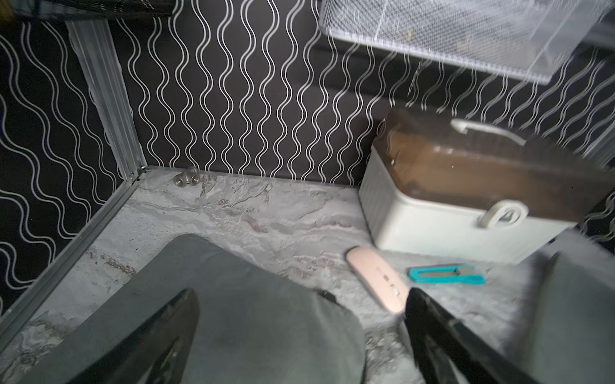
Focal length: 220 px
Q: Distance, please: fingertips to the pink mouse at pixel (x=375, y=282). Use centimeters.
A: 30.4 cm
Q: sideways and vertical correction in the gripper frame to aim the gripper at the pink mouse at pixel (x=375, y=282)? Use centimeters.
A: Right by 11.8 cm, then down by 20.8 cm
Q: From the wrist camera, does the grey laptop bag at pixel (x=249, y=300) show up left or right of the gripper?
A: Left
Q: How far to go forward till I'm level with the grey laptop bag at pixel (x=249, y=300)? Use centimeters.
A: 12.2 cm
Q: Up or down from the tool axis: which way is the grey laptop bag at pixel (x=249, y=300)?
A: Down
